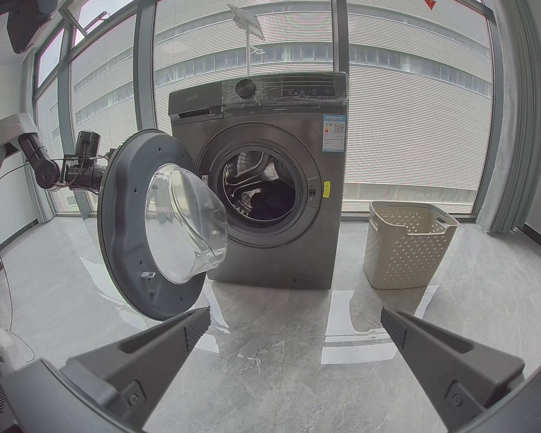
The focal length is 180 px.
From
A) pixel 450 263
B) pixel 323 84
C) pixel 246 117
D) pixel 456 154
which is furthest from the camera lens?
pixel 456 154

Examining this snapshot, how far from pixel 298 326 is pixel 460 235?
1443 mm

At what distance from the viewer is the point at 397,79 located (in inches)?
34.58

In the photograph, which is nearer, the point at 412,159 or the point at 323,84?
the point at 323,84

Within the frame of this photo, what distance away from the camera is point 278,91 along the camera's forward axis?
466 mm

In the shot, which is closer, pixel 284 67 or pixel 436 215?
pixel 436 215

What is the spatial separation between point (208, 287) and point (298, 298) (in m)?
0.433

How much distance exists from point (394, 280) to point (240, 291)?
705mm

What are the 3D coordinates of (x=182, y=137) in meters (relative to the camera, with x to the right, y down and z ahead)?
(-0.307, -0.270, 0.587)

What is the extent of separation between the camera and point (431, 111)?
921 millimetres

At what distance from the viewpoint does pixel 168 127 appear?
1.346m

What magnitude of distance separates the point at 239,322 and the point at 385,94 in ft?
5.075

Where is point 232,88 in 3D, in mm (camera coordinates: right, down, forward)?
(-121, -381, 488)

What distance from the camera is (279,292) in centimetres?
80.1

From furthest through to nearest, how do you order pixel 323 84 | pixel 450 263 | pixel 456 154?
pixel 456 154
pixel 450 263
pixel 323 84

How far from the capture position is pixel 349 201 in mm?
1352

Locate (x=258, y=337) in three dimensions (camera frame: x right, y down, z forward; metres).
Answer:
(-0.051, 0.442, 0.608)

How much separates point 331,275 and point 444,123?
1.423m

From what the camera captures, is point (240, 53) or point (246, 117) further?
point (240, 53)

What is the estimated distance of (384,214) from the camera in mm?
805

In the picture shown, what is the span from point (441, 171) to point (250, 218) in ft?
5.074

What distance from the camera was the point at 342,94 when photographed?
1.423 feet

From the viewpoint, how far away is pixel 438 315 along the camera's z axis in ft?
1.730
